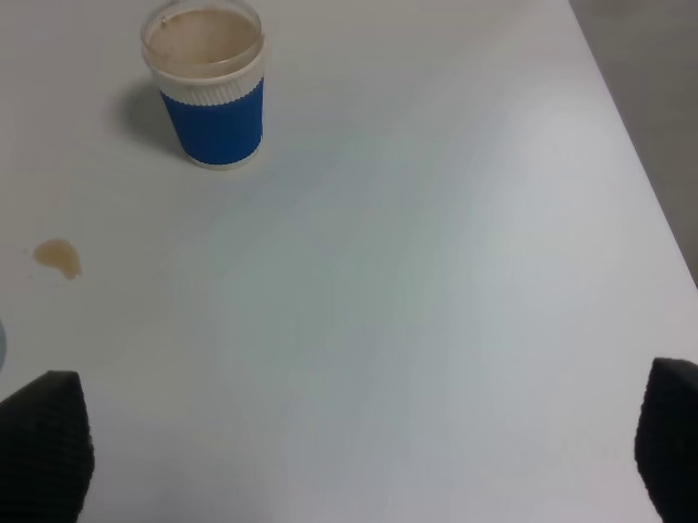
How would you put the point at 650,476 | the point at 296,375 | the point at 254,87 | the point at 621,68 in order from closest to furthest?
the point at 650,476
the point at 296,375
the point at 254,87
the point at 621,68

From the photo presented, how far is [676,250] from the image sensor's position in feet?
1.399

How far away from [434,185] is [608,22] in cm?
41.8

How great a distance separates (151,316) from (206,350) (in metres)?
0.042

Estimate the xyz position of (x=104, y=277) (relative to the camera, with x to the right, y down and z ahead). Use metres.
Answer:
(-0.147, 0.007, 0.401)

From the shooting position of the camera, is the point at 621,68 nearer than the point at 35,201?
No

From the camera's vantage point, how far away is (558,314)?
1.289ft

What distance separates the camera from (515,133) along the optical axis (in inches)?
19.35

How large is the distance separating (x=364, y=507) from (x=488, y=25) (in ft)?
1.411

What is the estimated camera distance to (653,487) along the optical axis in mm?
117

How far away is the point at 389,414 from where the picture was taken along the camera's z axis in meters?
0.351

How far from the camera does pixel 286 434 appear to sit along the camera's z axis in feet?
1.126

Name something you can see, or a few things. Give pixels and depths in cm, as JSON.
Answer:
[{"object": "worktop", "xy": [414, 272], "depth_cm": 41.0}]

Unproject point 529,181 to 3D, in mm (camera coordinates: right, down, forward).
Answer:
(128, -59, 461)

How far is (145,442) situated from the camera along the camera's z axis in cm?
33.9

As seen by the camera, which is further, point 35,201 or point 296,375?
point 35,201

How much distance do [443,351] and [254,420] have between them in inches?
4.42

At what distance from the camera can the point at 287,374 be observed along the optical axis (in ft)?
1.196
